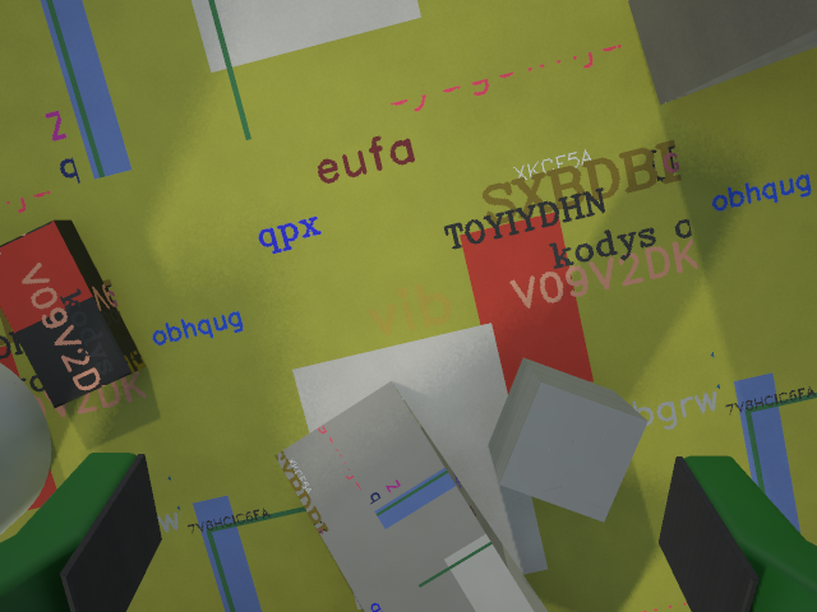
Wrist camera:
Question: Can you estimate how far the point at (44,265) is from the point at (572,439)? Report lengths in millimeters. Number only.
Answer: 184

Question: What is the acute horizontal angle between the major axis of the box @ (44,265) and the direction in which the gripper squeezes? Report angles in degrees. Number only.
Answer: 66

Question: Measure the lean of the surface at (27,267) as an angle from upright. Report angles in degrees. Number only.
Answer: 90

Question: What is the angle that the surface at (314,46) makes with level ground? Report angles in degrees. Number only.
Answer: 0

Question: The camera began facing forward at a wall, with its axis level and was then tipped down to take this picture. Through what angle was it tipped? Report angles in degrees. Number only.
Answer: 82

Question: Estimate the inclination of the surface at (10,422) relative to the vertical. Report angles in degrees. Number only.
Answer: 5

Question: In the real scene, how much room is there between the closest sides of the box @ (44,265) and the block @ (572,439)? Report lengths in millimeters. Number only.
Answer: 128

